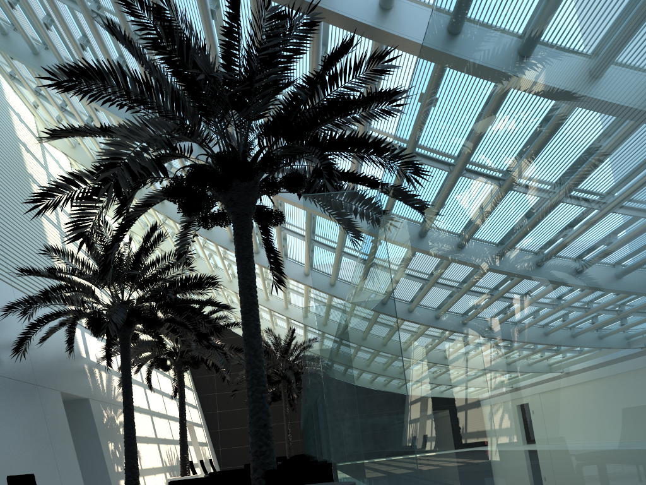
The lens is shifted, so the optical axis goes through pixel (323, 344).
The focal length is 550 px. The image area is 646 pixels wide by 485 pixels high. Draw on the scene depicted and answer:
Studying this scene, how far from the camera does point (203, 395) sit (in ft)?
121

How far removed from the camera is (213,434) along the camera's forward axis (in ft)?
119

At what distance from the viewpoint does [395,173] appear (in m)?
3.07

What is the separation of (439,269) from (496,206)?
696 millimetres

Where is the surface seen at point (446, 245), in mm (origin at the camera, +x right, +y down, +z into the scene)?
(509, -408, 2271)

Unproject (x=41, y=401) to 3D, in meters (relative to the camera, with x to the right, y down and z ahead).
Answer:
(-6.56, 1.33, 12.80)

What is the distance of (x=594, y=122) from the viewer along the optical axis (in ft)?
3.79

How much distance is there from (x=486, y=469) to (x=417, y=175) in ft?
4.58

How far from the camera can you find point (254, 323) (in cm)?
684

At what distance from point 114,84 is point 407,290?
544 centimetres

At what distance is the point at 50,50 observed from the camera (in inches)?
543

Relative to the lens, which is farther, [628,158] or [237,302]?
[237,302]

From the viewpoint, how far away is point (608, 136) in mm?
1113

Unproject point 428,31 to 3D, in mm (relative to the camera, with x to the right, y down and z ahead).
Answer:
(427, -1263, 2221)

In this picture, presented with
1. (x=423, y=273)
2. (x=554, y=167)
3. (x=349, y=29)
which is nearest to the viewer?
(x=554, y=167)

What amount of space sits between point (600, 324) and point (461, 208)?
3.13 feet

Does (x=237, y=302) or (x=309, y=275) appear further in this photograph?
(x=237, y=302)

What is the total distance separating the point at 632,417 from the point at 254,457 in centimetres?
567

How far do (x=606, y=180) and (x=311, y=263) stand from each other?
8.04 ft

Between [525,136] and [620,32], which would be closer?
[620,32]

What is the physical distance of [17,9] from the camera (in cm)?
1277

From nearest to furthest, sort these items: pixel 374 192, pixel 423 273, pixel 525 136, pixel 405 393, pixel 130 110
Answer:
pixel 525 136 < pixel 423 273 < pixel 405 393 < pixel 374 192 < pixel 130 110

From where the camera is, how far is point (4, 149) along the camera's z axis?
15874 mm
